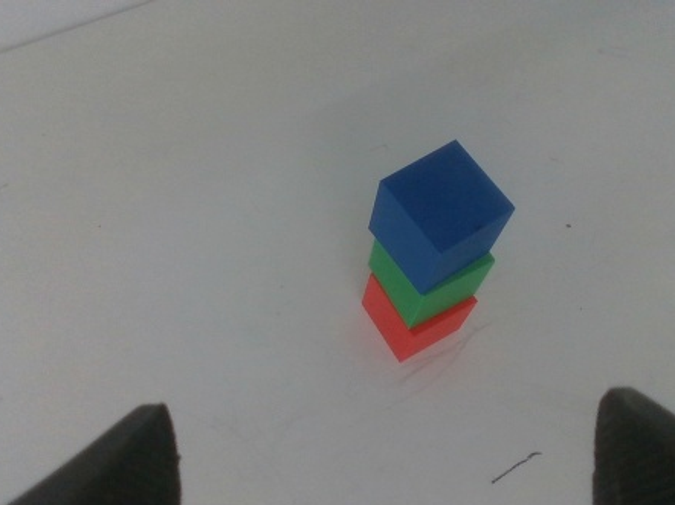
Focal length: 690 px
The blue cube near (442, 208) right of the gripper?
Yes
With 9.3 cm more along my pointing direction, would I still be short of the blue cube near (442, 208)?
Yes
